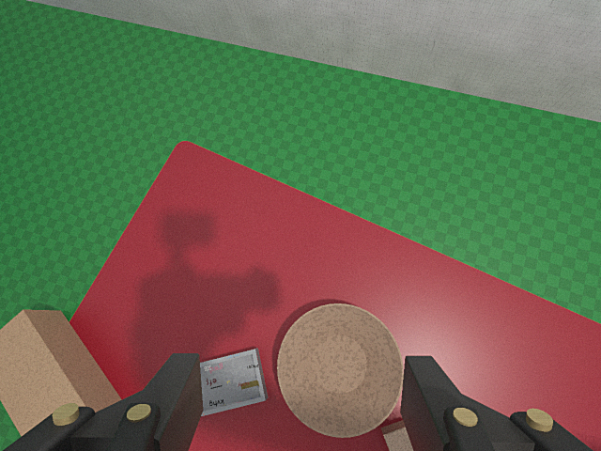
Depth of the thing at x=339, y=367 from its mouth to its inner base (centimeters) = 3.6 cm
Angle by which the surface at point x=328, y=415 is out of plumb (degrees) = 43 deg
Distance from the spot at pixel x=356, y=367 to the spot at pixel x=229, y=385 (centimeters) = 14.9 cm
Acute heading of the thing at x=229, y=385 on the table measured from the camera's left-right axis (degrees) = 14 deg
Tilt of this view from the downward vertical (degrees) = 15 deg
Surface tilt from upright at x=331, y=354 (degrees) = 90 deg
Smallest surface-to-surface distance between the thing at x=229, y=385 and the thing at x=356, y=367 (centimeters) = 3.2 cm
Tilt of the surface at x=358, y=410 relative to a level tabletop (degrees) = 46 deg
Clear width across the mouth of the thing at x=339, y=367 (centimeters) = 12.9 cm
